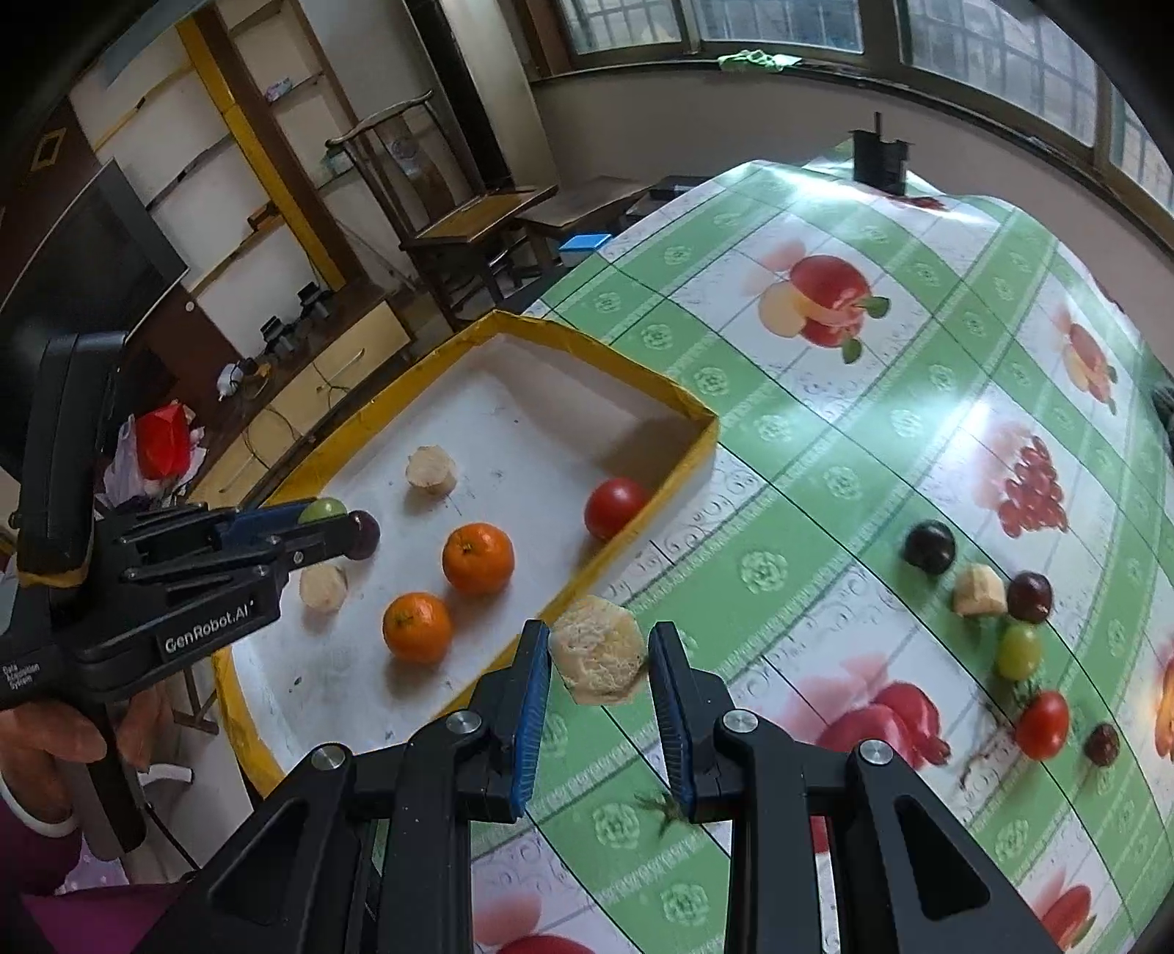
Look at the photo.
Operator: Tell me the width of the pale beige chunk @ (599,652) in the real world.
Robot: roughly 2.4 centimetres
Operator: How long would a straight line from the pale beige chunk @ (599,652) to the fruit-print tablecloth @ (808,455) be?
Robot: roughly 18.0 centimetres
